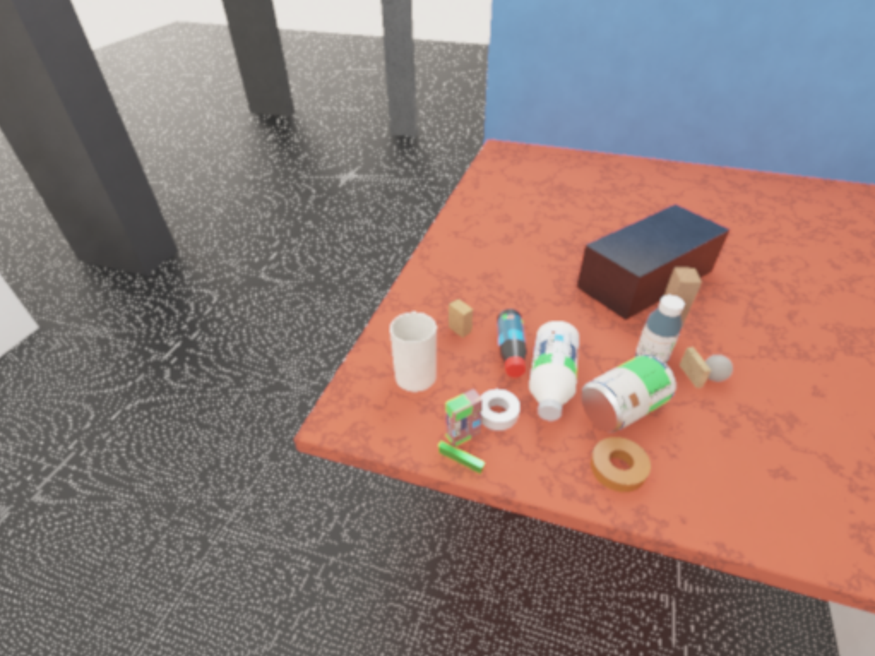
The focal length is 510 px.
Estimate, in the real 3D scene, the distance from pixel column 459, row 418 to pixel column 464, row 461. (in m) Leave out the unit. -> 0.057
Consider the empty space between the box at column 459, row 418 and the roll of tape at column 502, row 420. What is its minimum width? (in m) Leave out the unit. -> 0.012
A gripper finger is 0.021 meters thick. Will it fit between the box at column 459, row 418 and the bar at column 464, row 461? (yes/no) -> no
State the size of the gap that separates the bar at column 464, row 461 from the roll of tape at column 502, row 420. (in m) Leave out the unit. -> 0.064
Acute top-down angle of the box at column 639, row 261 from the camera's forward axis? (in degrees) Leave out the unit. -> 56
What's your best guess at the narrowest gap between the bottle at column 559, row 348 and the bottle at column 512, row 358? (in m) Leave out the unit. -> 0.010
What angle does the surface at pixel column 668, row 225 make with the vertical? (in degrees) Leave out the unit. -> 90
